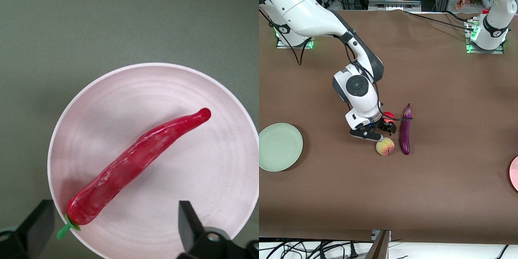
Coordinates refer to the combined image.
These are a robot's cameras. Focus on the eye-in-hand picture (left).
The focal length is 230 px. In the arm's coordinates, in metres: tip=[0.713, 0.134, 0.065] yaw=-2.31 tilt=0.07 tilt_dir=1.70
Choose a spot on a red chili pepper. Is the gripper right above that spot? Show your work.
Red chili pepper: pixel (135, 162)
Where the gripper would land: (122, 182)
Offset right in the picture ≈ 0.013 m
Offset up in the picture ≈ 0.019 m
Picture right, in the arm's axes = (cos(yaw), sin(yaw)) = (cos(-2.31), sin(-2.31)) = (-0.674, -0.739)
Picture up, in the arm's axes = (-sin(yaw), cos(yaw)) = (0.739, -0.674)
Move = offset right · picture right + offset up · picture up = 0.013 · (-0.674, -0.739) + 0.019 · (0.739, -0.674) = (0.005, -0.022) m
Target = tip + move = (0.713, 0.134) + (0.005, -0.022) = (0.718, 0.112) m
Length of the move = √(0.005² + (-0.022)²) = 0.023 m
Lined up (within 0.02 m)? 0.023 ≥ 0.02, so no
